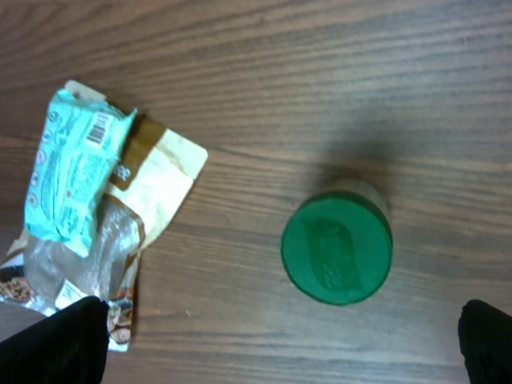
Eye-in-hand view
Operator: What width must the gripper clear to close on the jar?
Robot: 6.3 cm
Operator: Work out how far the jar is from the camera's viewpoint.
Robot: It's 20.0 cm away.
Operator: how far away is the bag at (86, 221) from the jar at (335, 249)
Robot: Roughly 20.9 cm.
